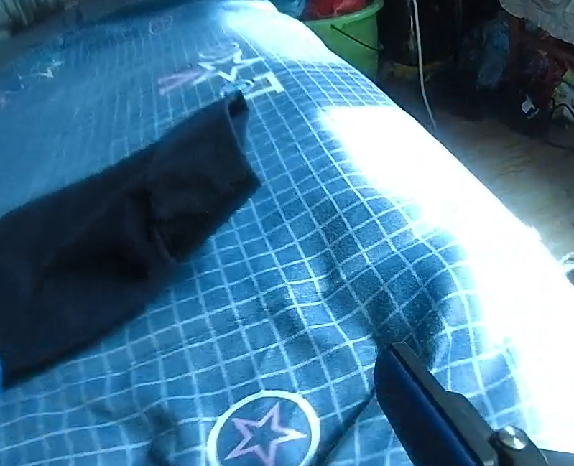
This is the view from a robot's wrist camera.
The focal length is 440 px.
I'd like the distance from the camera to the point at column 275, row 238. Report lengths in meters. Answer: 0.245 m
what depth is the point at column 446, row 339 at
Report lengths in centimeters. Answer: 17.0 cm
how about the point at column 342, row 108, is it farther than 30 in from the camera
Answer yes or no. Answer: no
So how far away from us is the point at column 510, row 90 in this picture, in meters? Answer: 1.292 m
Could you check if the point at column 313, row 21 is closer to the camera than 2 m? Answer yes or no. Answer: yes
